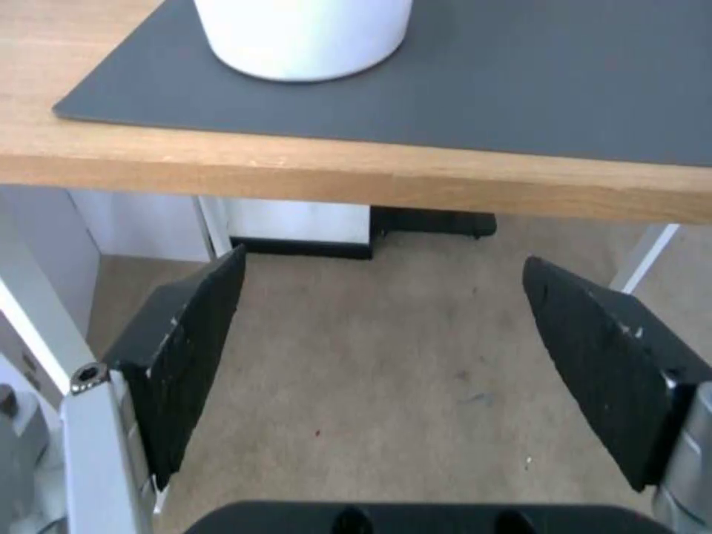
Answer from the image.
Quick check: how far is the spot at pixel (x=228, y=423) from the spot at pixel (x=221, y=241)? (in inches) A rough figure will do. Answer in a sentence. My estimate is 18 in.
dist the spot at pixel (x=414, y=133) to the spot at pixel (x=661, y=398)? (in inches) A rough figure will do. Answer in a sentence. My estimate is 9 in.
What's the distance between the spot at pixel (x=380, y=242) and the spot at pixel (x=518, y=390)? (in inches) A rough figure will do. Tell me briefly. Roughly 22 in in a straight line.
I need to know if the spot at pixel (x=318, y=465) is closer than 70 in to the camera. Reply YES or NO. YES
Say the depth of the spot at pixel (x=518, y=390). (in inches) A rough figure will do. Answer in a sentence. It's about 39 in away.
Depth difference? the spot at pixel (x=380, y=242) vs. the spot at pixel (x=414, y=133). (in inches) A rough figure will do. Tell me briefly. Close to 40 in.
